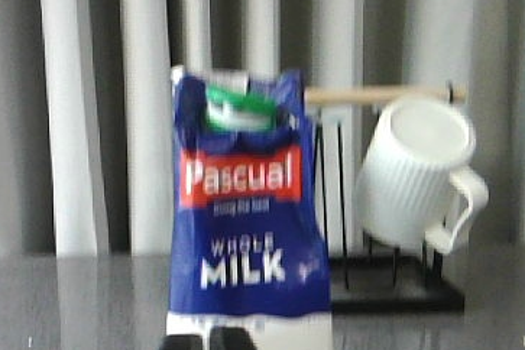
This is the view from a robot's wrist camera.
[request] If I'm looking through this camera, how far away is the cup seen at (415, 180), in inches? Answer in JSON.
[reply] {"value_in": 21.3}
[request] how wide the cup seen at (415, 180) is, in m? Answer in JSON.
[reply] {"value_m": 0.097}
